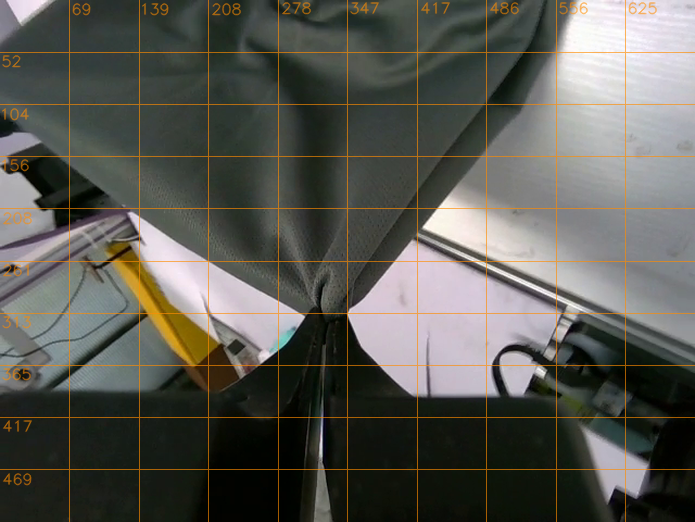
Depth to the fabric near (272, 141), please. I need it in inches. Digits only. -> 7.0
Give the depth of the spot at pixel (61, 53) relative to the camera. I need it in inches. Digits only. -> 7.7
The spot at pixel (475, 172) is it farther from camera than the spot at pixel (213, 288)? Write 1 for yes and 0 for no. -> 0
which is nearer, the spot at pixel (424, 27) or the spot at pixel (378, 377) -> spot at pixel (378, 377)
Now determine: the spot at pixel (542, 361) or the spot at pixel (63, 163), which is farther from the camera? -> spot at pixel (63, 163)
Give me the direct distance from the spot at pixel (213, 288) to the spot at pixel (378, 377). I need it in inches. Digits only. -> 29.1
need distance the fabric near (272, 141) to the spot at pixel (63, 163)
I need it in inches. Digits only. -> 15.3
